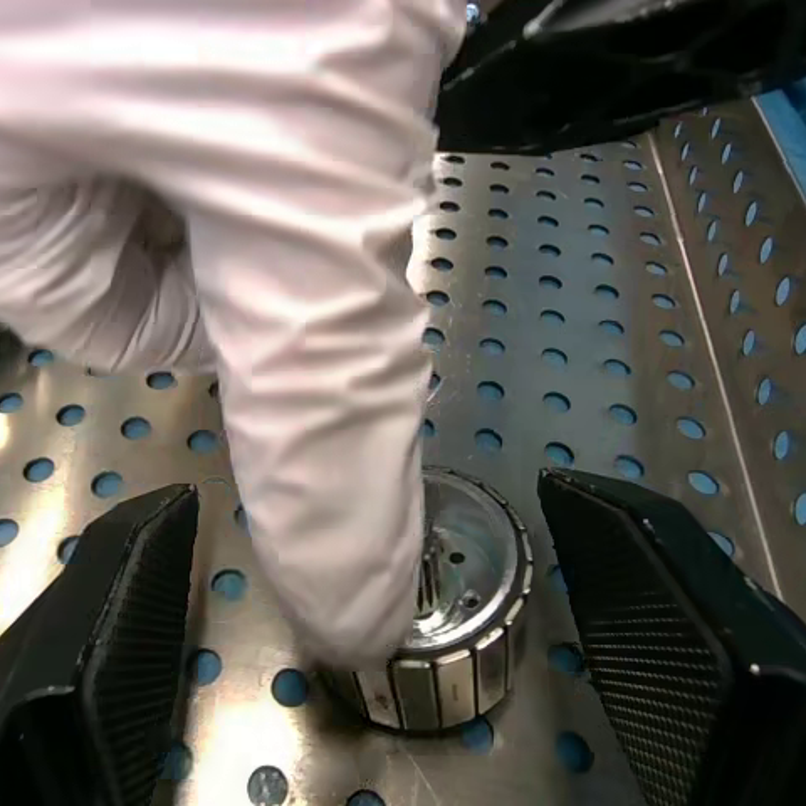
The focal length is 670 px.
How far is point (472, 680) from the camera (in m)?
0.089
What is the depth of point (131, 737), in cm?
6.9
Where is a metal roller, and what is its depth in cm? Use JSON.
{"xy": [449, 672], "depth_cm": 8.6}
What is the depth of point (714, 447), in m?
0.136
